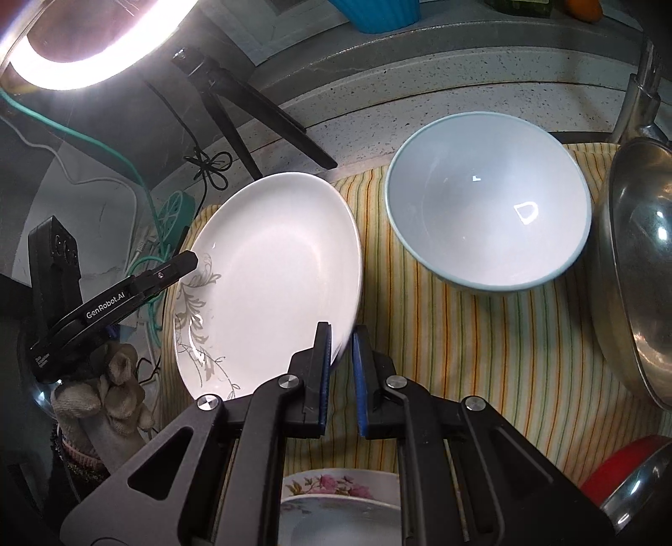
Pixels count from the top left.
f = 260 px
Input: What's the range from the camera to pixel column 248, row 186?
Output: 188 millimeters
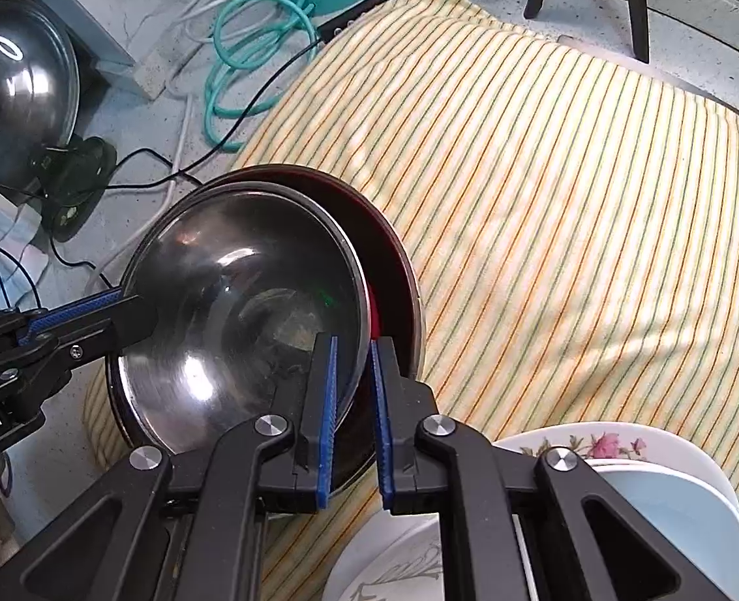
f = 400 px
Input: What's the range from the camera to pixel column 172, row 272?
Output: 165 millimeters
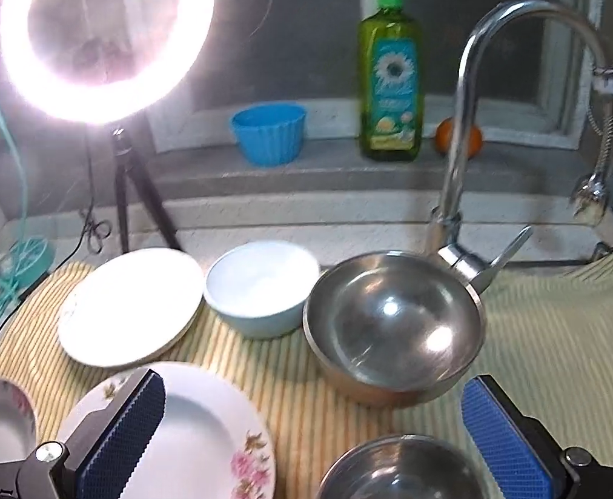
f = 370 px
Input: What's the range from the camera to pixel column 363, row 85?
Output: 475 millimeters
